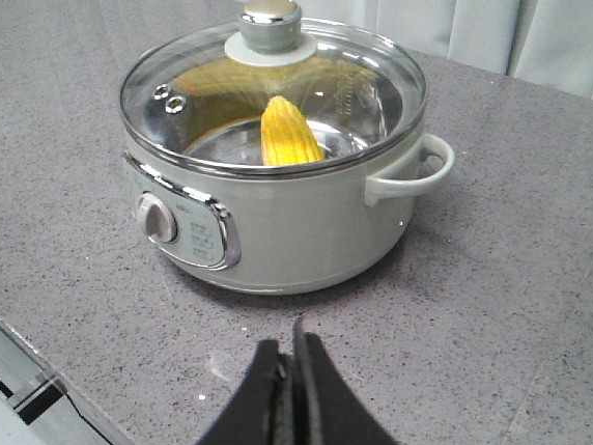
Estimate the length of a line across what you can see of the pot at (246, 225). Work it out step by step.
Actual span ~ 24.1 cm
Edges: (136, 220), (423, 78)
Span in the image = sqrt((423 - 136)**2 + (220 - 78)**2) = 320 px
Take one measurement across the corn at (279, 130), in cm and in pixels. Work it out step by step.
Actual span ~ 4.2 cm
Edges: (262, 132), (309, 127)
Span in the image = sqrt((309 - 262)**2 + (132 - 127)**2) = 47 px
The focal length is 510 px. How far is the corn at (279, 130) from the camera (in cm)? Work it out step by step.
Distance from the camera = focal length * actual span / span in the image = 510 * 4.2 / 47 = 45.6 cm
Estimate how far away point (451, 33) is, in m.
0.699
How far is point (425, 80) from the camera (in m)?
0.391
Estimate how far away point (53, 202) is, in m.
0.522
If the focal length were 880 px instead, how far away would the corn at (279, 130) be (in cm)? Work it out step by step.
Distance from the camera = focal length * actual span / span in the image = 880 * 4.2 / 47 = 78.6 cm
